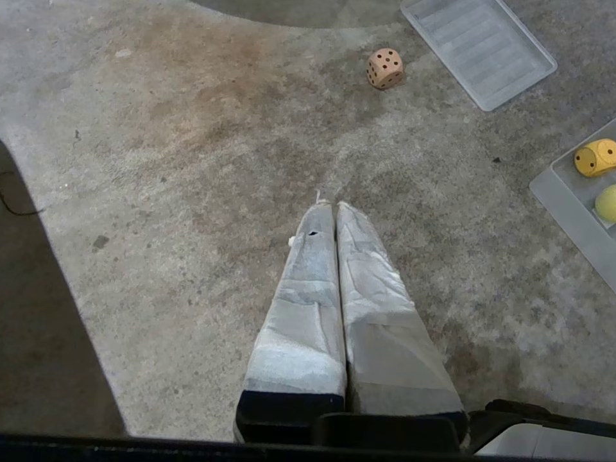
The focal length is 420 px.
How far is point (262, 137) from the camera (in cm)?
71.6
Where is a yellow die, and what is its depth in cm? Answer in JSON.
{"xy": [599, 156], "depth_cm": 69.2}
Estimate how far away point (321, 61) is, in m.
0.762
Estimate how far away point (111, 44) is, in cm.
74.2
